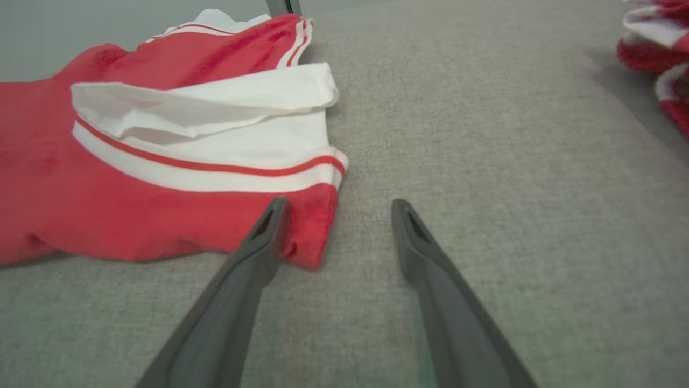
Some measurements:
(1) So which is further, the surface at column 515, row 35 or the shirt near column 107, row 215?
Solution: Looks like the surface at column 515, row 35.
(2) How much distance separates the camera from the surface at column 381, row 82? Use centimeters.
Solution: 16.1cm.
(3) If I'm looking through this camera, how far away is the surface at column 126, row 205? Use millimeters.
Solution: 118mm from the camera.
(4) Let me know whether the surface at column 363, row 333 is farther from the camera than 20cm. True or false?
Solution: False
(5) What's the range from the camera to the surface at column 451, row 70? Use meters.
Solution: The depth is 0.160m.
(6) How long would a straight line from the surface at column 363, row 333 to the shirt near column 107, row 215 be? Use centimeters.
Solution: 12.2cm or so.
